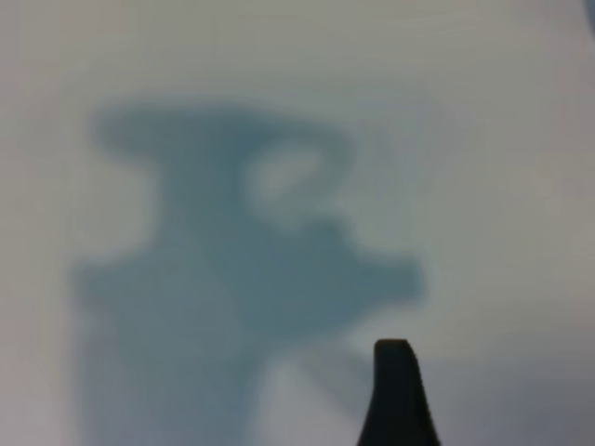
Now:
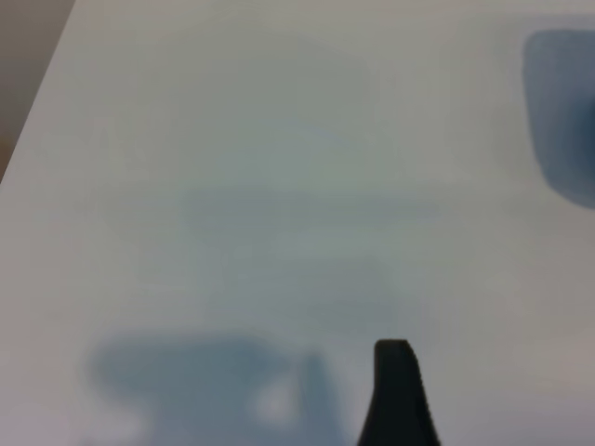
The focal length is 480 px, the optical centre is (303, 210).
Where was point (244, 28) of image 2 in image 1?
out of view
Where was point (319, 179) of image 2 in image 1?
[318, 96]
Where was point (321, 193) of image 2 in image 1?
[320, 116]
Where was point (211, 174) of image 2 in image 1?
[184, 88]
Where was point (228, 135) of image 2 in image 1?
[201, 30]
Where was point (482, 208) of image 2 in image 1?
[515, 134]
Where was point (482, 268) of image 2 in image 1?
[507, 212]
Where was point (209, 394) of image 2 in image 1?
[201, 357]
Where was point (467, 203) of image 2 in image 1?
[498, 128]
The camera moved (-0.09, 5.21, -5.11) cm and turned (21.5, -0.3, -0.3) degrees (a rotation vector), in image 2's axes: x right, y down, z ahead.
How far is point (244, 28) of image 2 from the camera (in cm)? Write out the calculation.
Match in image 1: out of view, so can't triangulate
Depth by eye ≈ 35.2 cm
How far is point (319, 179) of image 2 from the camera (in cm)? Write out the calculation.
Match in image 1: (318, 96)
Lens distortion: small
With the camera's turn undone = (318, 96) rotated by (-21.5, 0.3, 0.3) degrees = (320, 279)
Shift in y = 279 - 179 = 100 px
Pixels from centre = 279 - 210 = 69 px
Depth = (focal length * move down - pixels from centre * move ahead) / shift = (480 * 5.21 - 69 * (-5.11)) / 100 = (2500.8 - (-352.59)) / 100 = 2853.39 / 100 = 28.5 cm
